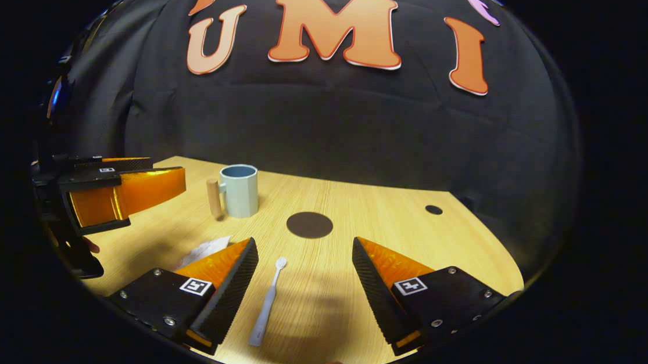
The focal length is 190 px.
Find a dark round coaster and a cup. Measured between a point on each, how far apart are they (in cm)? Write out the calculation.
Dark round coaster: at (309, 224), depth ≈ 33.7 cm
Cup: at (239, 189), depth ≈ 32.2 cm
Offset across the image ≈ 15.0 cm
Depth offset = 33.7 − 32.2 = 1.5 cm
Total distance = √(offset across the image² + depth offset²) = √(15.0² + 1.5²) = 15.1 cm
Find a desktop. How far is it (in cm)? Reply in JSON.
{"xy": [395, 226], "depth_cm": 33.3}
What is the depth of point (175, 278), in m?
0.060
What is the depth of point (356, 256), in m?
0.124
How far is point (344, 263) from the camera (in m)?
0.238
